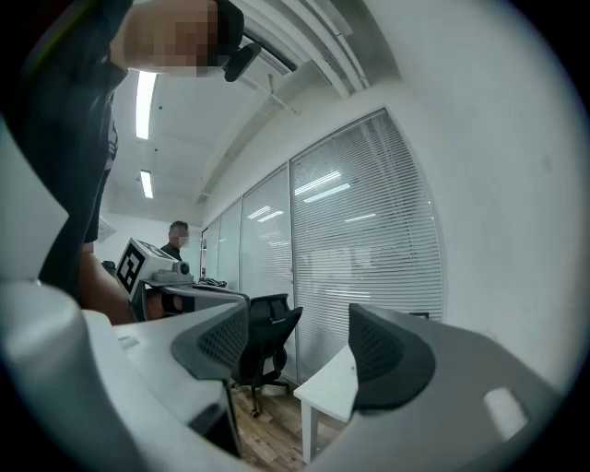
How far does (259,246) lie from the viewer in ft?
5.730

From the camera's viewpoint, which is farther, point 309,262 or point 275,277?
point 275,277

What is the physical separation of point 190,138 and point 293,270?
313.0 centimetres

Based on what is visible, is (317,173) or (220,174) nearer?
(317,173)

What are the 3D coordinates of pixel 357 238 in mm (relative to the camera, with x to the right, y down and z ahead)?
(436, 25, 939)

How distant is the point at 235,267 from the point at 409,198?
2.414m

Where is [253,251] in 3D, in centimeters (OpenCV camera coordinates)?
(-58.0, 22.4, 185.3)

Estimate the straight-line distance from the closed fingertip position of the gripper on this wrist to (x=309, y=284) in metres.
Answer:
1.132

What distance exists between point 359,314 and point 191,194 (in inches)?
211.20

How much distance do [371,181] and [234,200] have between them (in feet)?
7.768

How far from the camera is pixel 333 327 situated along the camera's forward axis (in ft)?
3.139

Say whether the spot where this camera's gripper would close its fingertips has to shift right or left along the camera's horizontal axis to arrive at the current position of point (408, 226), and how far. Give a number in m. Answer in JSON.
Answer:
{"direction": "right", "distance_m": 0.700}

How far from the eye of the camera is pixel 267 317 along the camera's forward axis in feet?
2.455

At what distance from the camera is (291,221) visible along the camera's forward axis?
4.569ft

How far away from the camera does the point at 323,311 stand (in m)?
1.040

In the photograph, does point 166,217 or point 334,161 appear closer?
point 334,161

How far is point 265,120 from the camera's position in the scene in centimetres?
201.3

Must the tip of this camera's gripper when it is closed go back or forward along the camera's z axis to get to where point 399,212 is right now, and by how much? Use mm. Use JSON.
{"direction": "forward", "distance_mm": 655}

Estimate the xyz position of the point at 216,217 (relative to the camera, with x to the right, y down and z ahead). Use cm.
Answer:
(-204.5, -45.7, 330.4)

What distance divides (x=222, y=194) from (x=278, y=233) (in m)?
2.505

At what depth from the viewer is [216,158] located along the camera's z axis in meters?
2.666

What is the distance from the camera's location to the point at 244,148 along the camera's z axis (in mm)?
2591

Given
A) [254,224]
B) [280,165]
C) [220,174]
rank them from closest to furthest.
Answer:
[280,165] < [254,224] < [220,174]

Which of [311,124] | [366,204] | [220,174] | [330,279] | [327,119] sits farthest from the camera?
[220,174]

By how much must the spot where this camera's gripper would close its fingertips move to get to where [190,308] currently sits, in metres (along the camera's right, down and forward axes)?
(-0.111, 0.029, 0.017)

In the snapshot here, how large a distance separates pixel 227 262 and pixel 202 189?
110.19 inches

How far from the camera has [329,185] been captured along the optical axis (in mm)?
1142
